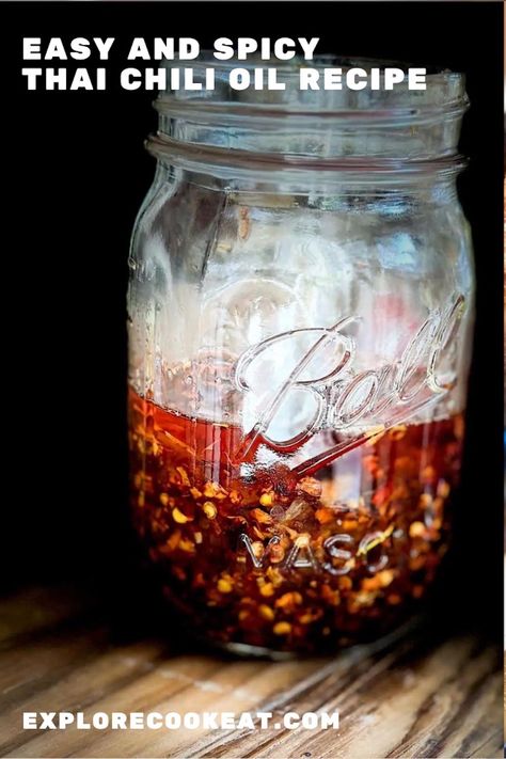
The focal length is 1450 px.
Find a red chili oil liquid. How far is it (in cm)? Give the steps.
Location: (289, 531)
Edge pixels: (136, 518), (446, 540)
Size in pixels = √((446 - 136)² + (540 - 518)²) = 311 px
Actual size ≈ 7.2 cm
Depth = focal length · actual size / size in pixels = 1450 · 7.2 / 311 = 33.6 cm
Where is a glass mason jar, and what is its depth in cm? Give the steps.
Location: (299, 359)
Edge pixels: (282, 649), (312, 64)
Size in pixels = √((312 - 282)² + (649 - 64)²) = 586 px
Actual size ≈ 13.2 cm
Depth = focal length · actual size / size in pixels = 1450 · 13.2 / 586 = 32.7 cm
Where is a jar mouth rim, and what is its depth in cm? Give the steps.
Location: (310, 99)
Edge pixels: (160, 91), (465, 93)
Size in pixels = √((465 - 160)² + (93 - 91)²) = 305 px
Actual size ≈ 6.8 cm
Depth = focal length · actual size / size in pixels = 1450 · 6.8 / 305 = 32.3 cm
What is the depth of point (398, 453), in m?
0.34
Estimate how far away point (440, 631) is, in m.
0.36
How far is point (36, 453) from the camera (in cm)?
40.3
